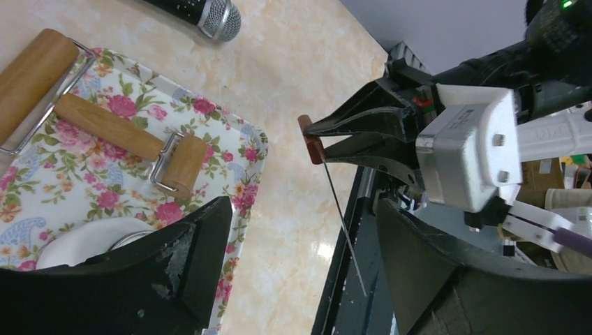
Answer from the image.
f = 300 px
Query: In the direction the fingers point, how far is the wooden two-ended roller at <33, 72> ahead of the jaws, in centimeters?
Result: Estimated 13.6 centimeters.
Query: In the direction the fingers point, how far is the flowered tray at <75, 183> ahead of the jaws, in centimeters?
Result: Estimated 8.2 centimeters.
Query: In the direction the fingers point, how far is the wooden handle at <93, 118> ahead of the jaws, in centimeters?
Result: Estimated 12.0 centimeters.
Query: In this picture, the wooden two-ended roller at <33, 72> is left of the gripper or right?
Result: Left!
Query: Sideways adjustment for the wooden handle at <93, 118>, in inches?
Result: About 7.2 inches to the left, I think.
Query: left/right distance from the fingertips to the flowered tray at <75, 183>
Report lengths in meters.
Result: That's 0.205 meters to the left.
